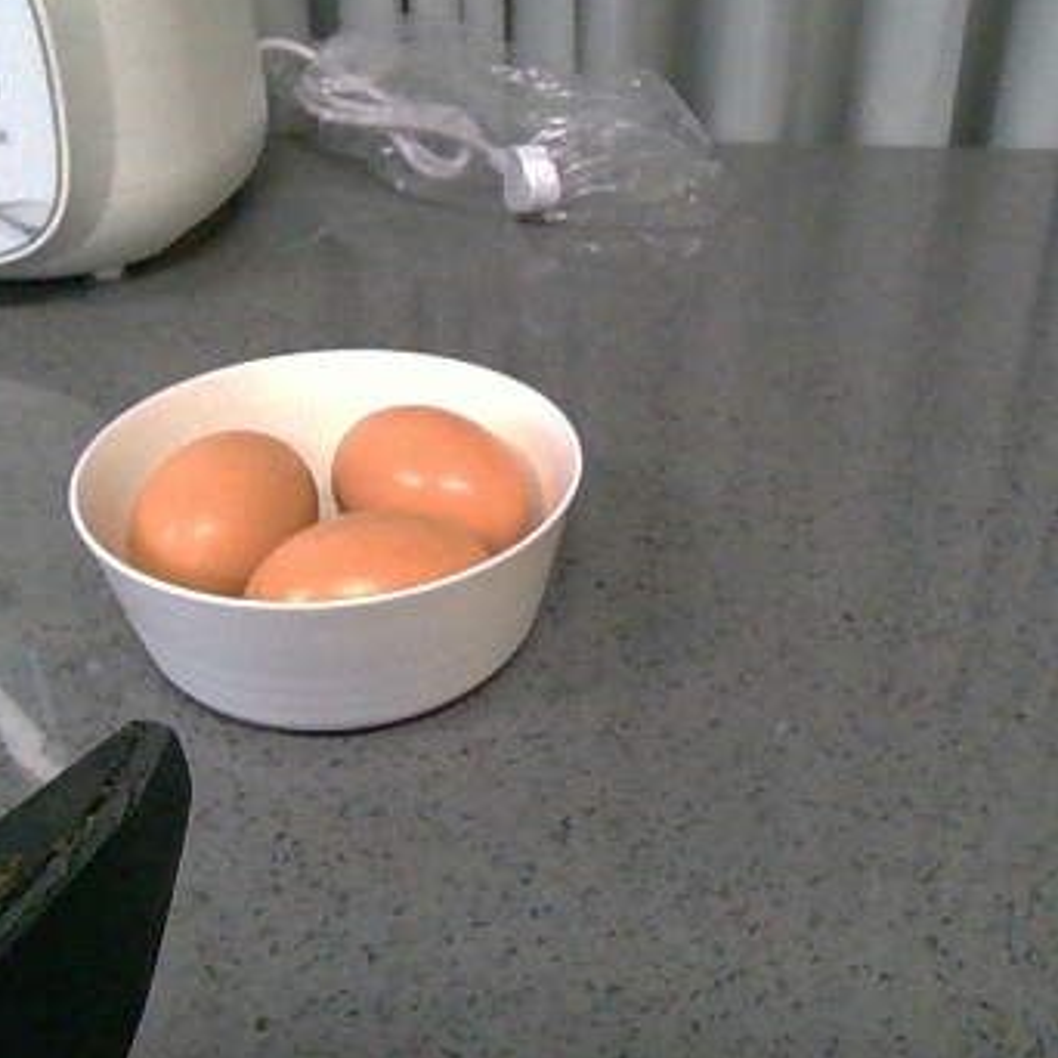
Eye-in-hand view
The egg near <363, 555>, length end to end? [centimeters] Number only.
5
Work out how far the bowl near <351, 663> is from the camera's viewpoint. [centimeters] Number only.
26
